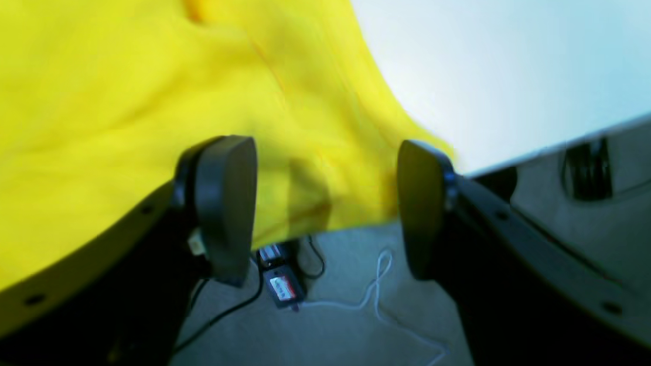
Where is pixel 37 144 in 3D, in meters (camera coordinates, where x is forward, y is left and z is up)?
(0.157, 0.143, 0.019)

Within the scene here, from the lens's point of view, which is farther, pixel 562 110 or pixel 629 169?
pixel 629 169

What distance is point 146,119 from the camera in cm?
15.5

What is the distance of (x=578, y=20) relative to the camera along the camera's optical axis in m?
0.156

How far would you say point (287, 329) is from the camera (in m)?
0.982

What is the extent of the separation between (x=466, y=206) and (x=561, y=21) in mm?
140

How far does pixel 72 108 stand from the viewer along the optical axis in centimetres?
15.2

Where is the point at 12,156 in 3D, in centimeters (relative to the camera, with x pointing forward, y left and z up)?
(15.9, 15.8, 1.3)

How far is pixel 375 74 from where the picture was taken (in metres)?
0.165

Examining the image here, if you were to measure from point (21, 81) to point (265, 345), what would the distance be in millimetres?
1016

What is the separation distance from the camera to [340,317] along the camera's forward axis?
0.962 m

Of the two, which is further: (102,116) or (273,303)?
(273,303)

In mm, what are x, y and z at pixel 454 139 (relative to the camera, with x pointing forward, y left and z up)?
(173, -69, 23)

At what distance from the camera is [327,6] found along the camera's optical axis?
15.8 cm

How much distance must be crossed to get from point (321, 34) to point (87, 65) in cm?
11.3

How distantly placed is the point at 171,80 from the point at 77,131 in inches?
2.08

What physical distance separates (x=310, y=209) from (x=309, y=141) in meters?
0.040

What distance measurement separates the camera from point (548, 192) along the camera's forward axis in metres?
0.804

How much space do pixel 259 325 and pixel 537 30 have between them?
1022 millimetres

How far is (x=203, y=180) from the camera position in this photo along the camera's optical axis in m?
0.082

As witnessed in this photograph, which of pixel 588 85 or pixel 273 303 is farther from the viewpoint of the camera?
pixel 273 303
